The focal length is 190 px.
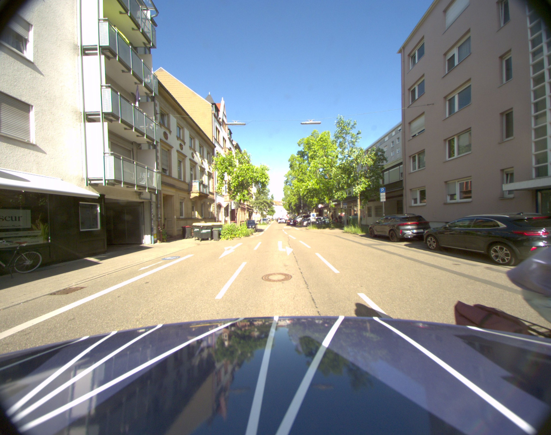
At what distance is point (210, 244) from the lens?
1390cm

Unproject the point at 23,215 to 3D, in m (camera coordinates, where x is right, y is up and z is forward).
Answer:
(-8.06, 0.12, 6.17)

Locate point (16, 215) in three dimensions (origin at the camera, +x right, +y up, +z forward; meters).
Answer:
(-8.11, 0.12, 6.04)

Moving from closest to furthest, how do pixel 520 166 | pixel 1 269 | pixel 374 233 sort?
pixel 1 269 < pixel 520 166 < pixel 374 233

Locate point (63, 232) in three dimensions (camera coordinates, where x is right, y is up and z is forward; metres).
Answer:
(-8.10, -0.50, 7.36)

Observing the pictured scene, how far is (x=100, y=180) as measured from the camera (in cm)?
804

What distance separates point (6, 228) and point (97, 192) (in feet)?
11.0

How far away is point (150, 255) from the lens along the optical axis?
9.78m

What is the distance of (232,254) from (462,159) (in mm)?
14272

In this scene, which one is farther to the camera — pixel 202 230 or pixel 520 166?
pixel 202 230

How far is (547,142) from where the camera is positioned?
790cm

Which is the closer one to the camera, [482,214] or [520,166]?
[520,166]

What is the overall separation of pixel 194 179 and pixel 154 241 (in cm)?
858

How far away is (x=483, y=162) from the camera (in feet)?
33.6

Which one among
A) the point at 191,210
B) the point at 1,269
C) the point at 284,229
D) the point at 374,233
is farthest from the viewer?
the point at 284,229

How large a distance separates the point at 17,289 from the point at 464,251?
1361 centimetres

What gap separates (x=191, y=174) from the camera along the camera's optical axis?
63.8ft

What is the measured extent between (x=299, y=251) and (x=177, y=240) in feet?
35.2

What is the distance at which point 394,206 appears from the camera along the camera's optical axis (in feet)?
84.3

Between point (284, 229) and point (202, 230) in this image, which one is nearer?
point (202, 230)

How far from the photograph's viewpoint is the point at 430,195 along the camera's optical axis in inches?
549

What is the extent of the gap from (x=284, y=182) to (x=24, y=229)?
62.7 meters

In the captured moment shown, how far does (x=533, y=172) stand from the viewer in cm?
833
